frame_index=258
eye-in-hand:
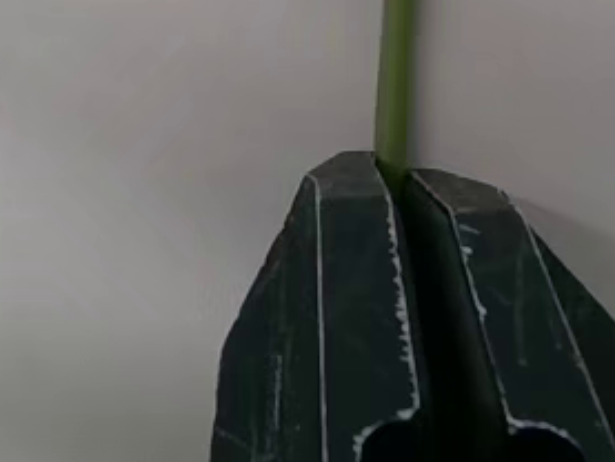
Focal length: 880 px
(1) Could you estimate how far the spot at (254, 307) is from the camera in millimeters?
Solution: 72
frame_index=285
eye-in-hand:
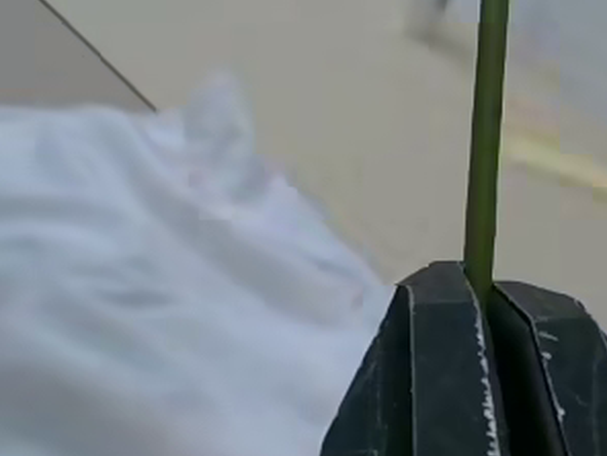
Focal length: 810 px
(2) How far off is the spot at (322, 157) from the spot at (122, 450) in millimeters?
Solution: 266
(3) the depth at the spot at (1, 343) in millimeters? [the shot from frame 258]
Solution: 104
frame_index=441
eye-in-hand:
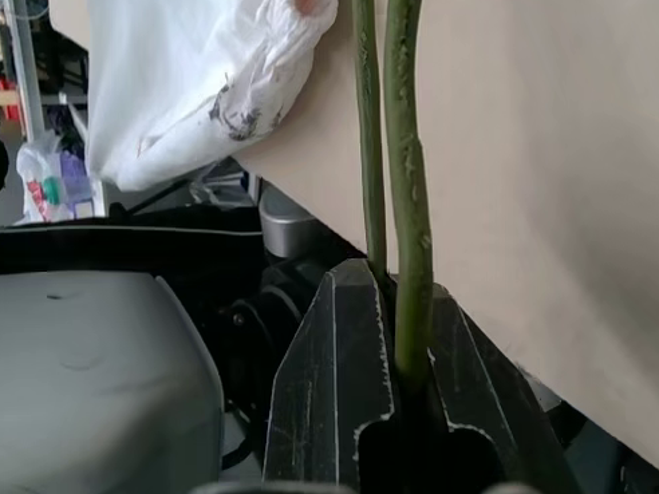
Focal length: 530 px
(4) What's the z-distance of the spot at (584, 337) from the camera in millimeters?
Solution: 120
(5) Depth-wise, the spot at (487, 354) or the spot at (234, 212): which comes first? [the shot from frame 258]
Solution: spot at (487, 354)
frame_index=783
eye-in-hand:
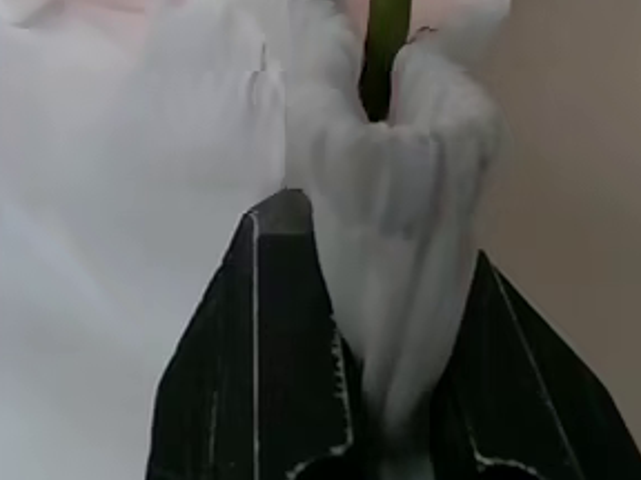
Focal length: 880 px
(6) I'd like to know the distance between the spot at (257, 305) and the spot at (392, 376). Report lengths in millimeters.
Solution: 12
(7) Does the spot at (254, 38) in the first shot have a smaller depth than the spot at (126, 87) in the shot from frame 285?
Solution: Yes.
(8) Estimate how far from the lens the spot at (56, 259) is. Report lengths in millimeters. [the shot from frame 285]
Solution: 317
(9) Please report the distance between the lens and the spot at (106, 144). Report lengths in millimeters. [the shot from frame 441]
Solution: 356
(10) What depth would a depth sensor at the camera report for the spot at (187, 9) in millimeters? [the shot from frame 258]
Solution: 111
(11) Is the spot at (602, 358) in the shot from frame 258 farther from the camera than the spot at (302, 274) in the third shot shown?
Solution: No.
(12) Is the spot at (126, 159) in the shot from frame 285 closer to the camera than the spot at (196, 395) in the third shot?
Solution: No.
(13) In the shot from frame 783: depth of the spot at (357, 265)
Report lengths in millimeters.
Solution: 67
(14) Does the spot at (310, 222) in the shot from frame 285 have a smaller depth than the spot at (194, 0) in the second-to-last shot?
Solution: No.
